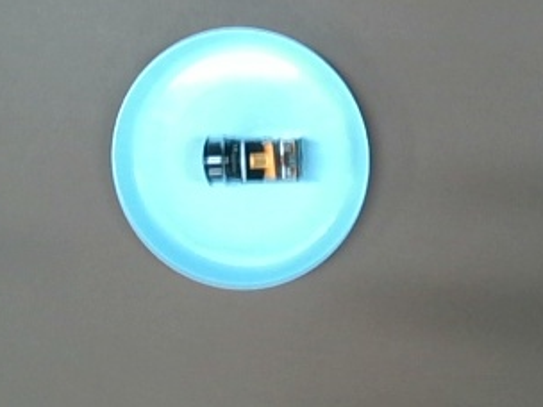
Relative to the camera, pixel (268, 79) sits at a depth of twenty inches.
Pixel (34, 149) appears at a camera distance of twenty-one inches.
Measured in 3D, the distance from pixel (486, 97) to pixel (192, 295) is ten inches.
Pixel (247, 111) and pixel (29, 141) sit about seven inches from each other.
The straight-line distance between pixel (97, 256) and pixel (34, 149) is four inches.
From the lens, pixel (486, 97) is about nineteen inches away.
